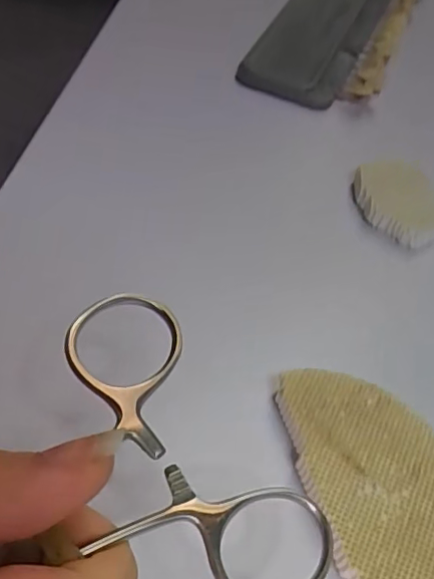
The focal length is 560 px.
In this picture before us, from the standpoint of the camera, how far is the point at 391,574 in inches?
5.39

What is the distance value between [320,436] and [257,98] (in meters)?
0.193

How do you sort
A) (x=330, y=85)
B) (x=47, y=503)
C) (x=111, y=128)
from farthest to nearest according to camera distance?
(x=111, y=128) → (x=330, y=85) → (x=47, y=503)

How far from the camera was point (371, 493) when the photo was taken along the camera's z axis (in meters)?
0.149

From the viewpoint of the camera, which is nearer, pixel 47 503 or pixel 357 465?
pixel 47 503

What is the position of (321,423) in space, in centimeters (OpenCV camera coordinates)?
(3.0, 3.9, 16.1)

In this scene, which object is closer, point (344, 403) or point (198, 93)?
point (344, 403)

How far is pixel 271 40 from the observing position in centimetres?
30.4

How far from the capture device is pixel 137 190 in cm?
36.5

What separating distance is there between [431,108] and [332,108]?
0.104 metres

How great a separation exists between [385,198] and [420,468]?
0.118 m

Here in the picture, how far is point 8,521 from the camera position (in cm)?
8.7

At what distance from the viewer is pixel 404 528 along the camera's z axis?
0.145 metres

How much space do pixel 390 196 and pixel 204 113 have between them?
0.392 ft

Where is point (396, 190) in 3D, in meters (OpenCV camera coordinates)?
(0.073, -0.039, 0.236)

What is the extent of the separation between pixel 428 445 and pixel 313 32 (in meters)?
0.239

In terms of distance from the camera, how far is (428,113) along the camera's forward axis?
0.360 m

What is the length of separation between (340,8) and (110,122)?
0.480 ft

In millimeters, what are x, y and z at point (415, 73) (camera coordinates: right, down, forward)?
(116, -125, 350)

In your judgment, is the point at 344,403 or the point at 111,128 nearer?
the point at 344,403

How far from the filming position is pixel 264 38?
304mm

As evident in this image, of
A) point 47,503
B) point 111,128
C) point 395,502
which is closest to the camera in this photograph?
point 47,503

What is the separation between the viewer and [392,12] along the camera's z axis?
34.2 cm
